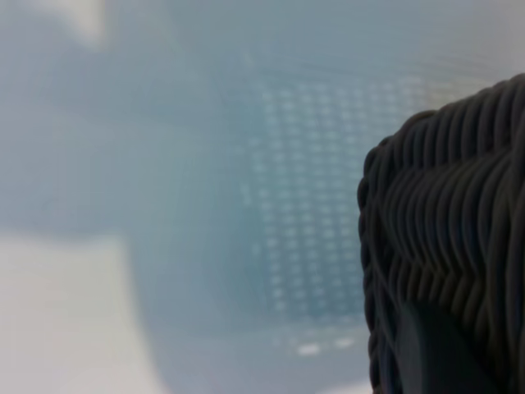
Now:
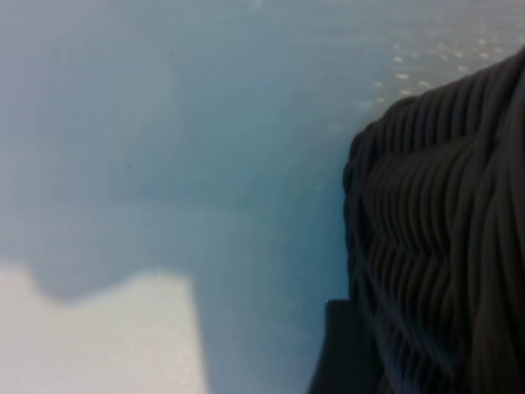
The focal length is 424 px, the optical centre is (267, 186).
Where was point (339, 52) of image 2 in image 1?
[335, 70]
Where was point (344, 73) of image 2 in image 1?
[337, 82]
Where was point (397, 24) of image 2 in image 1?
[367, 60]
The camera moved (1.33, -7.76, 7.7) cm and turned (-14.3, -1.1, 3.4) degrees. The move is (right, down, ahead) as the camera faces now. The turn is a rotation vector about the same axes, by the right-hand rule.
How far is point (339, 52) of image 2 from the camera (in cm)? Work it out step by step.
Match in image 1: (335, 70)
Lens distortion: small
With the camera's turn undone = (335, 70) rotated by (14.3, 1.1, -3.4) degrees = (340, -60)
Disparity in y = -60 - 52 = -112 px
Pixels from centre = -60 - 186 = -246 px
Depth = (focal length × move down - pixels from centre × move ahead) / disparity = (424 × (-7.76) - (-246) × 7.7) / (-112) = (-3290.24 - (-1894.2)) / (-112) = -1396.04 / (-112) = 12.5 cm
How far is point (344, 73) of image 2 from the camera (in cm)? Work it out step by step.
Match in image 1: (337, 82)
Lens distortion: small
With the camera's turn undone = (337, 82) rotated by (14.3, 1.1, -3.4) degrees = (343, -46)
Disparity in y = -46 - 73 = -119 px
Pixels from centre = -46 - 186 = -232 px
Depth = (focal length × move down - pixels from centre × move ahead) / disparity = (424 × (-7.76) - (-232) × 7.7) / (-119) = (-3290.24 - (-1786.4)) / (-119) = -1503.84 / (-119) = 12.6 cm
